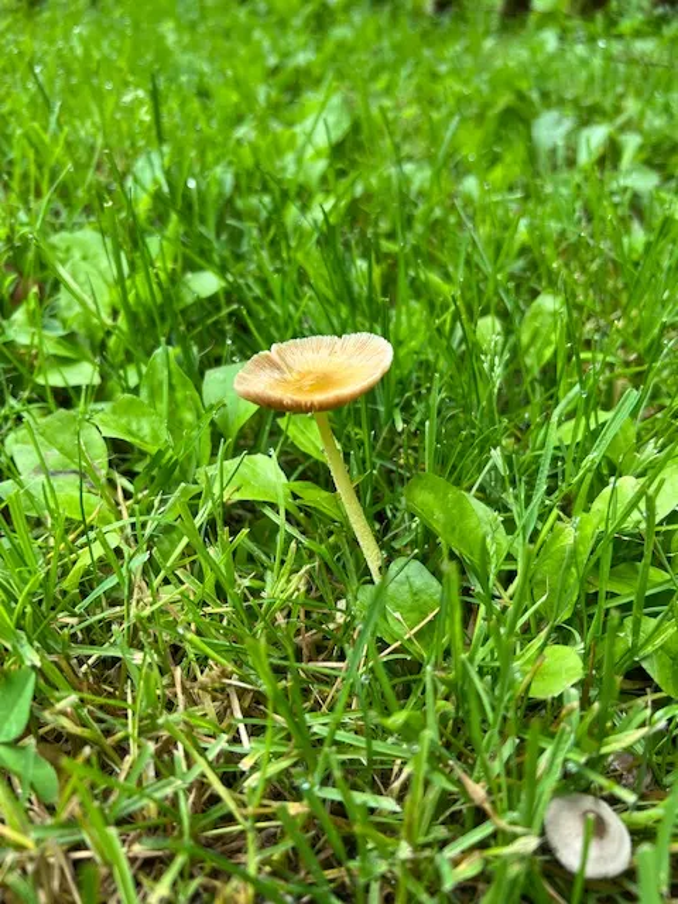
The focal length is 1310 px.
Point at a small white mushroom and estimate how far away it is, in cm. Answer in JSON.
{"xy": [575, 834], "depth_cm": 28.6}
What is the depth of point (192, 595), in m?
0.35
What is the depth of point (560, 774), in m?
0.30
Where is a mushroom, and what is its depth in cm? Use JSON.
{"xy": [318, 396], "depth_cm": 32.7}
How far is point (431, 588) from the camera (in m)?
0.34
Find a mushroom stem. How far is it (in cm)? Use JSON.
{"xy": [349, 497], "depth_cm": 34.6}
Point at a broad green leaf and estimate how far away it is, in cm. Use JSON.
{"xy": [177, 408], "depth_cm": 40.3}
